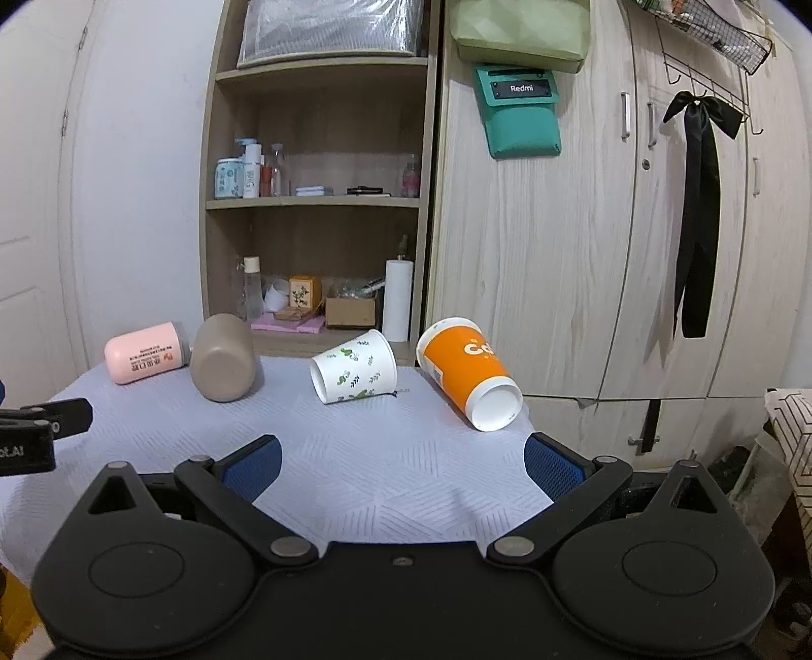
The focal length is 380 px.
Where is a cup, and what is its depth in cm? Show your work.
Position in the image: (455, 354)
Edges: (447, 395), (494, 353)
Span in pixels = √((494 - 447)² + (395 - 353)²) = 63 px
Actual span ≈ 6.7 cm
Depth = focal length · actual span / span in pixels = 380 · 6.7 / 63 = 40.4 cm
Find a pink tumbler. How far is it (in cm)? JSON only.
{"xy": [133, 356], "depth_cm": 37.8}
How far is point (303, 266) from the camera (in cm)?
100.0
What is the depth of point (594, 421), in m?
0.760
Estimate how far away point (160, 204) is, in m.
1.011
